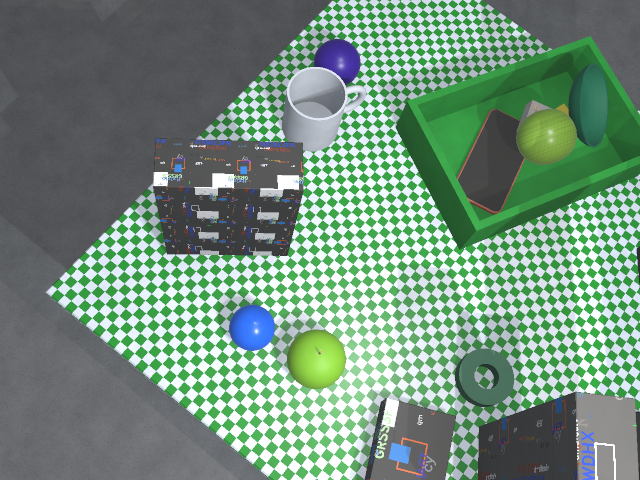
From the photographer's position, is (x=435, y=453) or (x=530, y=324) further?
(x=530, y=324)

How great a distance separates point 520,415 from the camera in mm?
835

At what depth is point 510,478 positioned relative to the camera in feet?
2.76

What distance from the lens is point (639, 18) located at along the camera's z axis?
6.731 feet

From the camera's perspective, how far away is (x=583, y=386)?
100.7 centimetres

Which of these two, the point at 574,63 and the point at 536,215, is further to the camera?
the point at 574,63

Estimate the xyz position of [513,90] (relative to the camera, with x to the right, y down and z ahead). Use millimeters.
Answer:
(286, -221, 1143)

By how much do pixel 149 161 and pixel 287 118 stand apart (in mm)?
793

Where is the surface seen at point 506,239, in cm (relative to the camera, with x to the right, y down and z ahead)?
(25.7, -0.1, 106.5)

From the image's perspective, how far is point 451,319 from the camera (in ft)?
3.33

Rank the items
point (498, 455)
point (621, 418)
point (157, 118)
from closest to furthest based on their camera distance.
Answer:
point (621, 418) → point (498, 455) → point (157, 118)

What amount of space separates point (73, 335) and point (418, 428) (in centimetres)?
92.0

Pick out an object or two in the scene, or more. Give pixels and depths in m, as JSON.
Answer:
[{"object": "phone", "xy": [492, 163], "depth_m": 1.090}, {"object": "ball", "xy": [252, 327], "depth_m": 0.924}]

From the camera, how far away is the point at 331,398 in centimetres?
96.3

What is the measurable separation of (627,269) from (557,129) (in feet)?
0.77

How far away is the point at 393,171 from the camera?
3.543 feet

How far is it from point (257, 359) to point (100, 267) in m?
0.23

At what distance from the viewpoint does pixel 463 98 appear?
42.73 inches
